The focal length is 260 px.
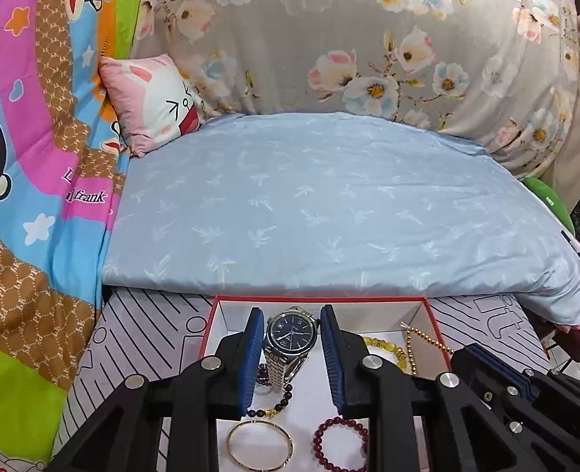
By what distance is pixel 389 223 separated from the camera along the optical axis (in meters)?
0.41

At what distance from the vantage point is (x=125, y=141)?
2.035 feet

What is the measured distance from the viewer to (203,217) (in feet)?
1.33

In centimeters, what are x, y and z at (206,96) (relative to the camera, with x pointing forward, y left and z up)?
(87.0, 32.3, 54.6)

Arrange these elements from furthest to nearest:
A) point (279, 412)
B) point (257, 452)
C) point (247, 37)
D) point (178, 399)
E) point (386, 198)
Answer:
point (247, 37)
point (386, 198)
point (279, 412)
point (257, 452)
point (178, 399)

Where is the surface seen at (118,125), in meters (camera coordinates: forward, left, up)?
(0.565, 0.482, 0.315)

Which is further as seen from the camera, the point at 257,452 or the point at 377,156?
the point at 377,156

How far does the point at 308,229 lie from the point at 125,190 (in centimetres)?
41.0

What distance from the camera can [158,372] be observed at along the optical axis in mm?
232

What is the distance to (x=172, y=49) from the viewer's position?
28.25 inches

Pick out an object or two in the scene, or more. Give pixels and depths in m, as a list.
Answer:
- blue bedspread (332, 209): 0.442 m

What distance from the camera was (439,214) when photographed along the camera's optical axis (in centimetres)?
45.3

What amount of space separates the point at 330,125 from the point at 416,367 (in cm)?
80.2

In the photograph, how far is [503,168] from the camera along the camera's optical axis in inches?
31.05

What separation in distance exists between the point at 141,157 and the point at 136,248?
43.4 centimetres

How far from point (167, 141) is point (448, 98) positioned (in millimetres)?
1062

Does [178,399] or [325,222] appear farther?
[325,222]

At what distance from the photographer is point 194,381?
6.7cm
